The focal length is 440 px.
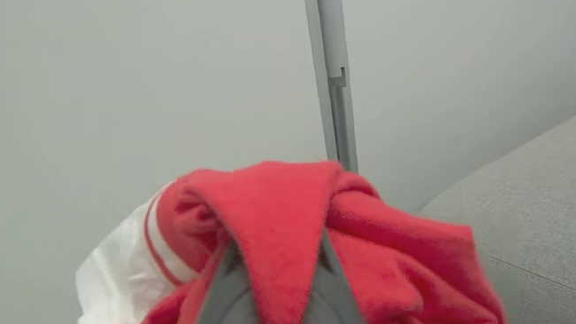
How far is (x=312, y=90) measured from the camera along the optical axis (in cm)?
74.6

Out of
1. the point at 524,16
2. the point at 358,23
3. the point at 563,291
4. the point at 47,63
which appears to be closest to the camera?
the point at 563,291

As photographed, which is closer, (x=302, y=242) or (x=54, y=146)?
(x=302, y=242)

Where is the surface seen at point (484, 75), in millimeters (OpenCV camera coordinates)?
(458, -203, 1016)

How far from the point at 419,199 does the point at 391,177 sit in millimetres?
118

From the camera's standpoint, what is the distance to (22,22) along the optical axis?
1.597 ft

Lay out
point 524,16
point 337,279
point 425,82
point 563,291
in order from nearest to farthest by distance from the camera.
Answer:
1. point 337,279
2. point 563,291
3. point 425,82
4. point 524,16

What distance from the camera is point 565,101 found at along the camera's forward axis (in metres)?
1.297

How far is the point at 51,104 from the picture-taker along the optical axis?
0.522m

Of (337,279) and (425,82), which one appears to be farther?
(425,82)

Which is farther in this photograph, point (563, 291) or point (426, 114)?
point (426, 114)

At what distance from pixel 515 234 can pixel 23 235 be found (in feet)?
1.938

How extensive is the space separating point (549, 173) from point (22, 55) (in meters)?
0.676

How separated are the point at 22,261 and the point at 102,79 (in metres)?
0.250

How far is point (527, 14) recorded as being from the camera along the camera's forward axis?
1.063m

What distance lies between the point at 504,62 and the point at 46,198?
40.00 inches

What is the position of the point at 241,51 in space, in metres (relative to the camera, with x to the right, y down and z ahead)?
(-0.068, -0.165, 0.651)

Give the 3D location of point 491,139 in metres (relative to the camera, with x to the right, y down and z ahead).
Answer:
(0.518, -0.057, 1.104)

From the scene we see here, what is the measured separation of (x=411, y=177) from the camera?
0.957 metres

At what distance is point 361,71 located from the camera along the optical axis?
0.797m

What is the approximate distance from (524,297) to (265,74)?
463 mm

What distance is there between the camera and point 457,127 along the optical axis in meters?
1.007

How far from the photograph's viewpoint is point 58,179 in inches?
21.38
